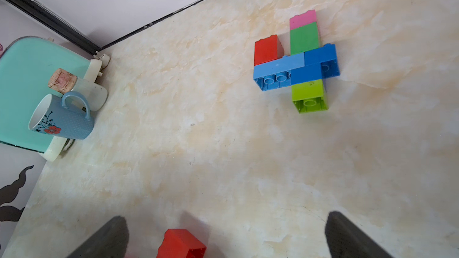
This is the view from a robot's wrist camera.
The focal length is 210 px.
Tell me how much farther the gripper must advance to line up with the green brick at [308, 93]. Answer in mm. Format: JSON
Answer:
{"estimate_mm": 138}
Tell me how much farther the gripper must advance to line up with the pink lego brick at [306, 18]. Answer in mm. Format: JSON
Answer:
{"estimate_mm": 216}
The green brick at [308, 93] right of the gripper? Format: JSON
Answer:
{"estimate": true}
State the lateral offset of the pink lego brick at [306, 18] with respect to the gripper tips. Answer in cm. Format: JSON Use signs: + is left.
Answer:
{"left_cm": -9.8}
